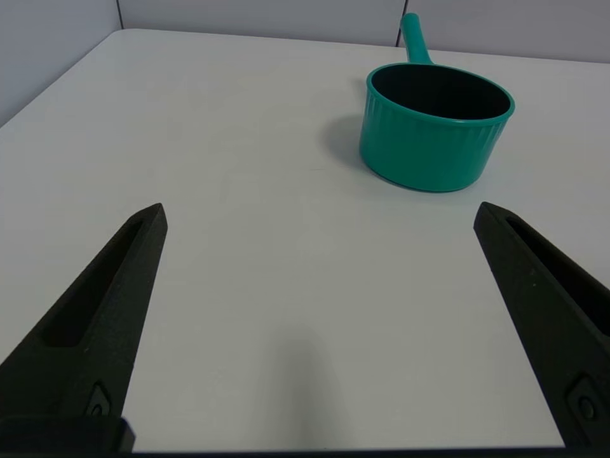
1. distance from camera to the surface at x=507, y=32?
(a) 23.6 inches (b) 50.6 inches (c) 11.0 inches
a
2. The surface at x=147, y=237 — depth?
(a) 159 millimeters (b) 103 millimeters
b
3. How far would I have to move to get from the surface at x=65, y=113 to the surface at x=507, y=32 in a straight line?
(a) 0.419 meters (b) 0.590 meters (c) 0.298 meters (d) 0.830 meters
b
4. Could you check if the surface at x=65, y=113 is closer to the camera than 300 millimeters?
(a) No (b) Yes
a
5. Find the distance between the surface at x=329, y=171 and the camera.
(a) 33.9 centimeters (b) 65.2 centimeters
a
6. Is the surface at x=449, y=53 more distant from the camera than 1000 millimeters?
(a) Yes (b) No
b
